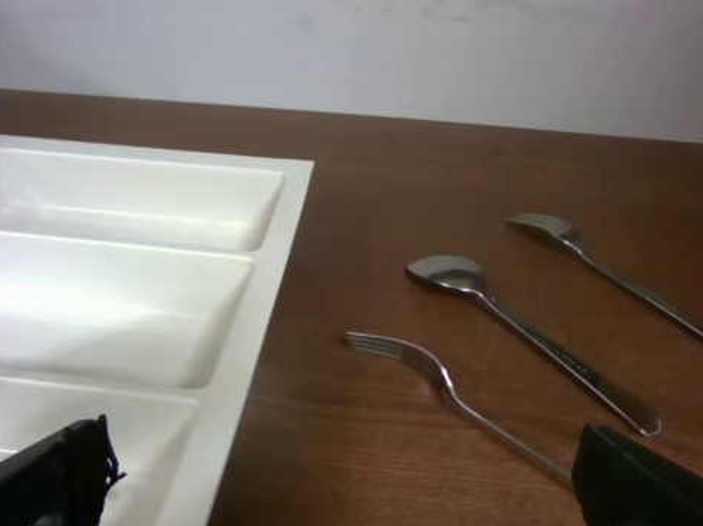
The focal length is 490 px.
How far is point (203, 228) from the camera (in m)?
0.39
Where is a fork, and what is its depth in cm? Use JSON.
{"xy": [547, 227], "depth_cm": 40.3}
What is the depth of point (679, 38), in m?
0.51
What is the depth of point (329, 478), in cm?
24.4
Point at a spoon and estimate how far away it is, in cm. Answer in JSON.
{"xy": [448, 271], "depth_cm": 35.4}
